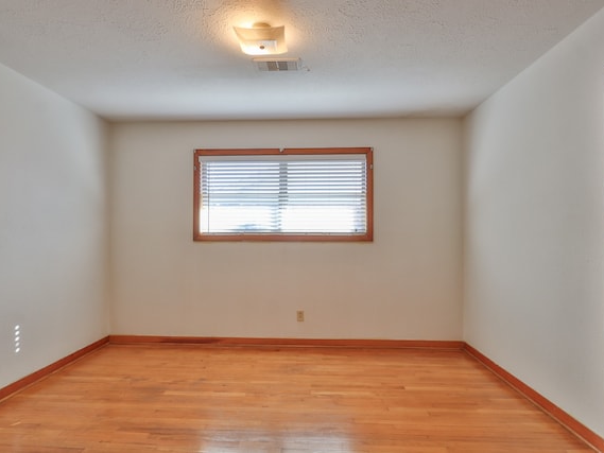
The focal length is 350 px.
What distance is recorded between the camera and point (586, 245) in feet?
6.93

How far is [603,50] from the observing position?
197cm

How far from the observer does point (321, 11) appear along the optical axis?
194 cm

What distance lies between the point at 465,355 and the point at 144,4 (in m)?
3.93

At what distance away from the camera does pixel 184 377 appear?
2.97 metres

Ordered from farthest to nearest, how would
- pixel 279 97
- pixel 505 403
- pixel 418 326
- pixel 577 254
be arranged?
pixel 418 326 → pixel 279 97 → pixel 505 403 → pixel 577 254

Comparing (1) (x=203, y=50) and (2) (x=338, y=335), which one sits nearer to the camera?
(1) (x=203, y=50)

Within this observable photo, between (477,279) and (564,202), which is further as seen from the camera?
(477,279)

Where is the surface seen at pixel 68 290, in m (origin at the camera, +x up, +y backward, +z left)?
(-0.60, -3.25, 2.20)

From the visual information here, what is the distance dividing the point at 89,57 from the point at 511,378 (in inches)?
159

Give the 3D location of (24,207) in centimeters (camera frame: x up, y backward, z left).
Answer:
(15, -276, 222)

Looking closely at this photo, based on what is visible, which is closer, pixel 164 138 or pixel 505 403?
pixel 505 403

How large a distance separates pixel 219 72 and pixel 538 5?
206cm

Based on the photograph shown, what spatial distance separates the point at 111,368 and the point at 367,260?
8.85ft

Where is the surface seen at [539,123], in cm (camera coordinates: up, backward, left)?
(74, -254, -171)

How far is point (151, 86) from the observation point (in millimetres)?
2926

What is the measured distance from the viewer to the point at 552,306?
240 centimetres

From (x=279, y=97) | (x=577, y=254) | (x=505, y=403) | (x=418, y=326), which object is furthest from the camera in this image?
(x=418, y=326)

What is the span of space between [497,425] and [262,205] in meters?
2.79

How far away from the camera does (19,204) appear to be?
2.71 meters

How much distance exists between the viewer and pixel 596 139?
205cm

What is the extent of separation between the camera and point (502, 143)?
3044 mm

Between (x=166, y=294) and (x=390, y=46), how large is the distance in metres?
3.27
